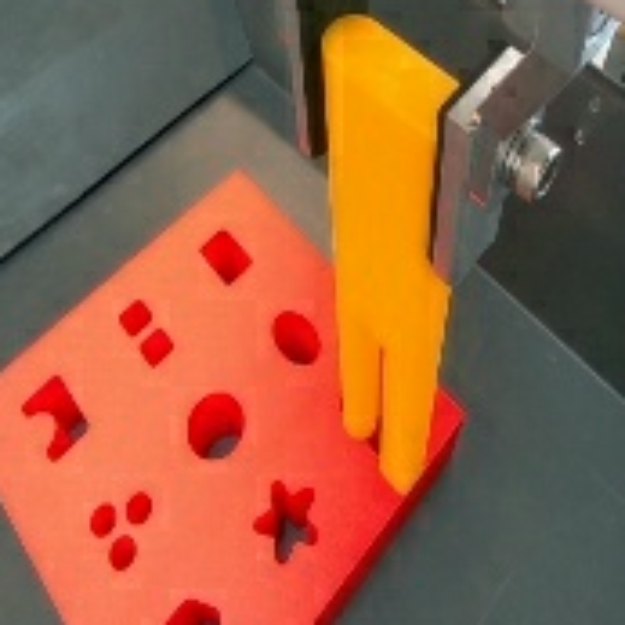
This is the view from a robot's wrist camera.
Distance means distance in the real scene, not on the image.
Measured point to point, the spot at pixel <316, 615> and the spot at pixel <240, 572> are 47 millimetres apart.
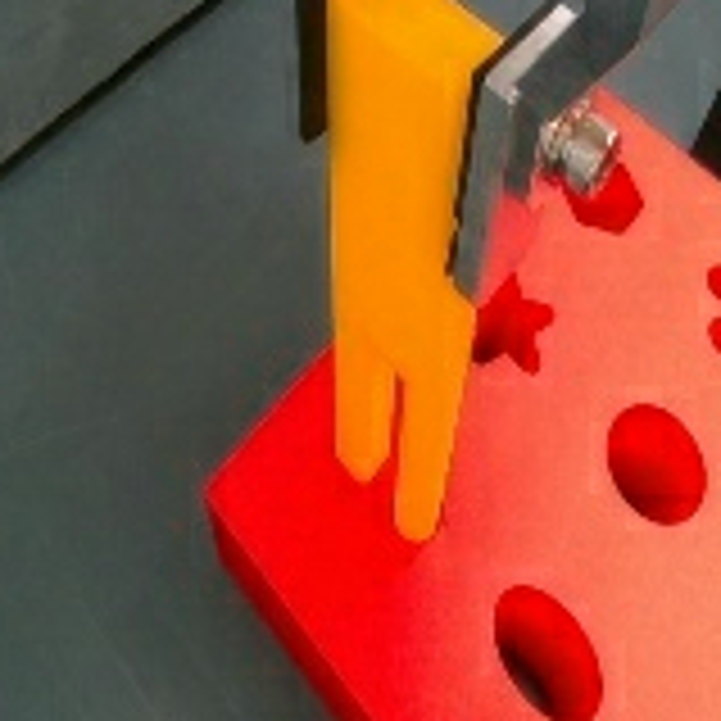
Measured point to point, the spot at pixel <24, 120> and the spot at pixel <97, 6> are 60 millimetres apart.
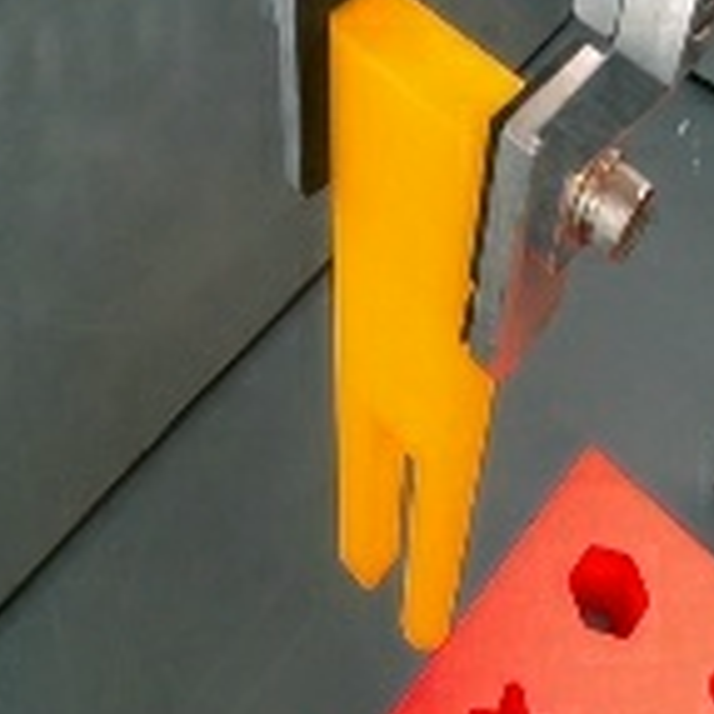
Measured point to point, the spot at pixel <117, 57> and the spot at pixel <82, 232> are 76 millimetres apart.
